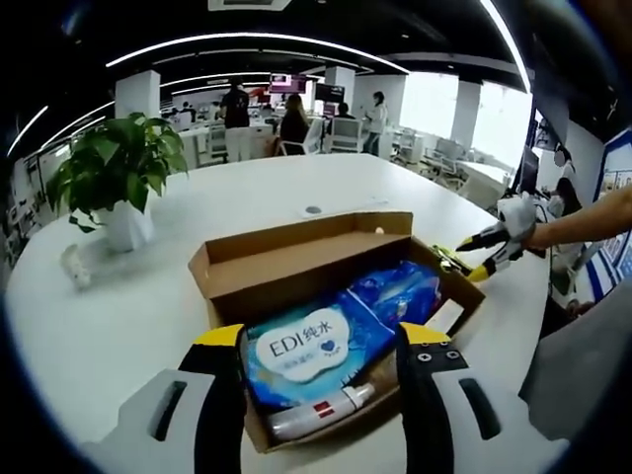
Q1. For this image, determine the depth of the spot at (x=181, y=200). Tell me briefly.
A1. Around 21.1 in.

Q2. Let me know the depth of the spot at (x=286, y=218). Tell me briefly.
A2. Somewhere near 19.2 in.

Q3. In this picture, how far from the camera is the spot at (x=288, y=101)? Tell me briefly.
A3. The camera is 89.3 in from the spot at (x=288, y=101).

